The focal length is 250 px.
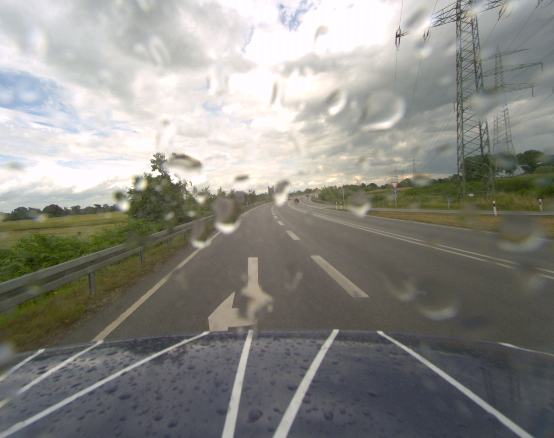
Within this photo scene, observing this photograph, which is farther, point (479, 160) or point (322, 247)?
point (479, 160)

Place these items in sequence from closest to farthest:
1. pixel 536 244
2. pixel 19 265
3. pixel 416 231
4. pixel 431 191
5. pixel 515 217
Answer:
pixel 19 265, pixel 536 244, pixel 416 231, pixel 515 217, pixel 431 191

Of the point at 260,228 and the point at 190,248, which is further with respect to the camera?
the point at 260,228

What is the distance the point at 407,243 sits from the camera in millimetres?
9725

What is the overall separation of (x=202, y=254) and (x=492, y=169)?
1552 inches

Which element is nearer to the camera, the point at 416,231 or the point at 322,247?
the point at 322,247

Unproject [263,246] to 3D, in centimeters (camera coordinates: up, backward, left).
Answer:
(-100, -942, 58)

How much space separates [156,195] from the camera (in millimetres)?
19093

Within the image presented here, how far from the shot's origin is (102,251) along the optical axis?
316 inches

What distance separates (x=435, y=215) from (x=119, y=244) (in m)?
23.8

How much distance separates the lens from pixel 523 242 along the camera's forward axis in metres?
9.72

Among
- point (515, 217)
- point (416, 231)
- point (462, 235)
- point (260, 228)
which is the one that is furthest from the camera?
point (515, 217)

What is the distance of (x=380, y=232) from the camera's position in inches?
509

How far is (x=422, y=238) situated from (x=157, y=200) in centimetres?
1700

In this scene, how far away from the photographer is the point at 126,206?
18821mm

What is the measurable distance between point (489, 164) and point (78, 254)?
43250 millimetres

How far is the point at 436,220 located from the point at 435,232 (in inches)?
285

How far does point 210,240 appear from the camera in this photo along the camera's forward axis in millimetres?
10976

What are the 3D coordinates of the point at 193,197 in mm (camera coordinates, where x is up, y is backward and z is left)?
(2606, -29719, 10525)

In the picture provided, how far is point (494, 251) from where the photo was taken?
8.20m

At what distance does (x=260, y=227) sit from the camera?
15.6 meters

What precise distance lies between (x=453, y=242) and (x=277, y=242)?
630 cm

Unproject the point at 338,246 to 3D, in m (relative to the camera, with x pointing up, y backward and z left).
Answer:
(-0.95, -9.27, -2.10)
